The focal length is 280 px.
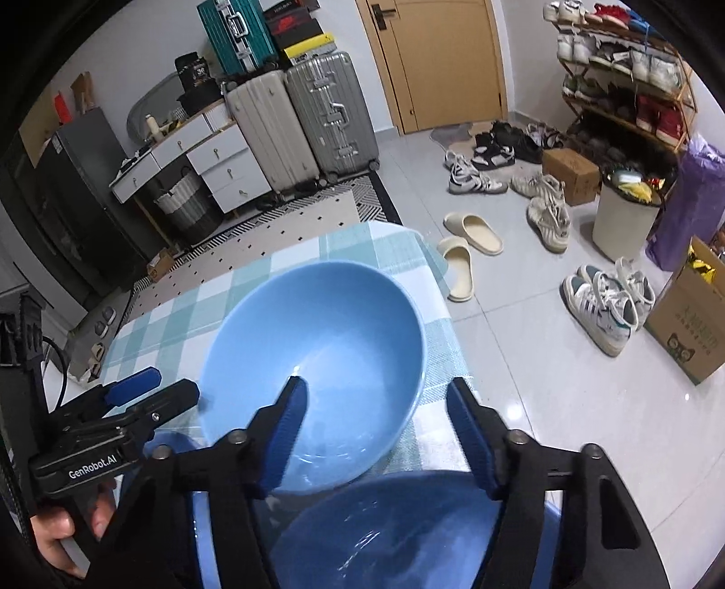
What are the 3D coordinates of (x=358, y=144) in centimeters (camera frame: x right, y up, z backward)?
(-10.2, 102.6, -146.4)

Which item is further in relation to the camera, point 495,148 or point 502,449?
point 495,148

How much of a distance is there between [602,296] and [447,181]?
1.023 meters

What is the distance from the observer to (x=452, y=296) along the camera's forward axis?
2.913 ft

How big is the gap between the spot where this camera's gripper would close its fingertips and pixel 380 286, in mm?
108

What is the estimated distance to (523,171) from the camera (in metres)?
1.236

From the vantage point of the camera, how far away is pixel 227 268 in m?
1.385

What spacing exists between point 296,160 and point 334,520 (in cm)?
178.4

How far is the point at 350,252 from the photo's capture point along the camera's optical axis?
1.284 ft

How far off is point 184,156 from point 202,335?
5.945 ft

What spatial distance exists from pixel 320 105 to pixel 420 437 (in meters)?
1.661

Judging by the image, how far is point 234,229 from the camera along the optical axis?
1644 millimetres

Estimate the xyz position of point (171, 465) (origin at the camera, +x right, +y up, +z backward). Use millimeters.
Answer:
(-63, -48, -59)

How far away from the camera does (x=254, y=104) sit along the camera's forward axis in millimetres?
1128

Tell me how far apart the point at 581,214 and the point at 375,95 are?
1.722m

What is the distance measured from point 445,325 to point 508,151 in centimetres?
155.8

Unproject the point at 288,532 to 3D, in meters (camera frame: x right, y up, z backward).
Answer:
(-0.051, -0.129, -0.119)

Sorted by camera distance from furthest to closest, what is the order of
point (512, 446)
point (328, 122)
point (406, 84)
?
point (406, 84), point (328, 122), point (512, 446)

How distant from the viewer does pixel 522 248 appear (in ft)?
3.145

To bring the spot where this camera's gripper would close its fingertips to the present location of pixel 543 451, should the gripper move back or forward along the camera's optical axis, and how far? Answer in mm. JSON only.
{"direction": "back", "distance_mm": 62}

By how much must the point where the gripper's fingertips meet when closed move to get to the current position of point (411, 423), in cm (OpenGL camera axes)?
(3.2, -6.5, -10.9)

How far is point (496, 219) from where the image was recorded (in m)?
1.083

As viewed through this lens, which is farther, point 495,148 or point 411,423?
point 495,148

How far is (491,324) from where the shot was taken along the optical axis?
0.817 metres

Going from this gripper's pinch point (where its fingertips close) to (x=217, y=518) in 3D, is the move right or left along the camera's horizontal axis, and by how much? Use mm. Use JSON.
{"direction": "left", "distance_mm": 39}

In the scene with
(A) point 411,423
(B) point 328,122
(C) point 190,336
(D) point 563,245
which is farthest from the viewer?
(B) point 328,122
